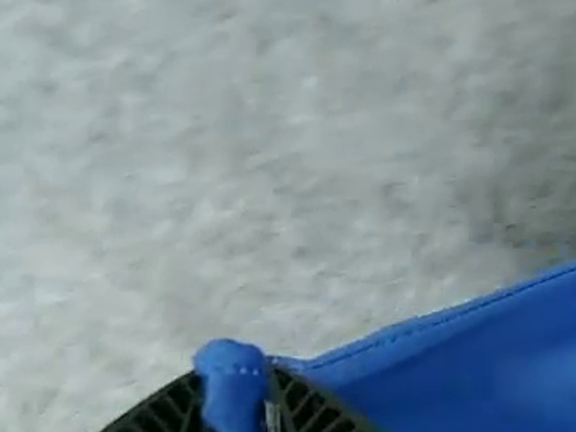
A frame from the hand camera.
| depth at the surface at (92, 423) (millimetres) | 260 |
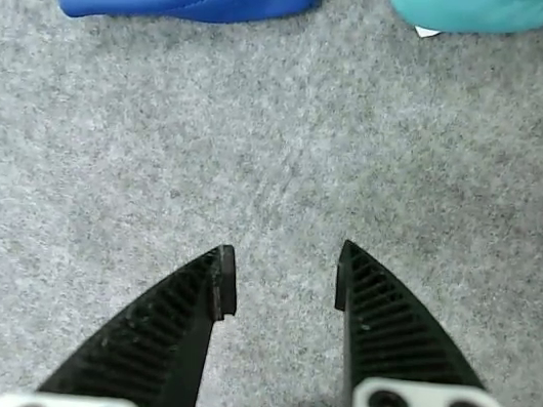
| depth at the surface at (459, 126) (millimetres) | 203 |
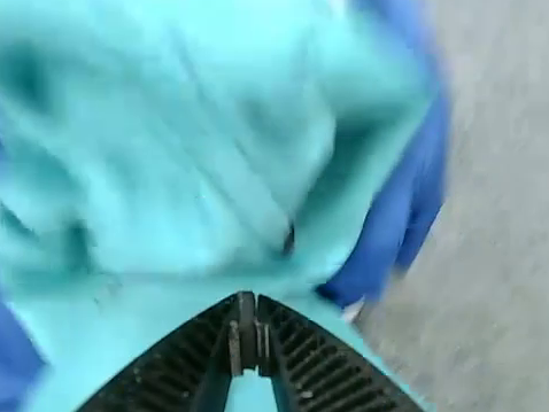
| depth at the surface at (131, 375) (millimetres) | 96 |
